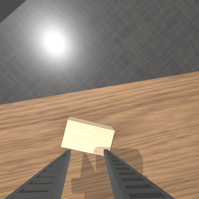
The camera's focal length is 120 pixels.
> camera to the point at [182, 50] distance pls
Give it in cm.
It's roughly 20.0 centimeters from the lens.
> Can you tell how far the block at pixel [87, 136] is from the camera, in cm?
The block at pixel [87, 136] sits about 16.0 centimeters away.
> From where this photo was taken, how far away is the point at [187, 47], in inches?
Somewhere near 7.9 inches.
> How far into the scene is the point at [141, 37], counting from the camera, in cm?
Estimated at 19.0 centimeters.
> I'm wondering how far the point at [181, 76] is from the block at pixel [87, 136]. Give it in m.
Close to 0.173 meters.
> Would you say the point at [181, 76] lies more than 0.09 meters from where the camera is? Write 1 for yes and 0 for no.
1
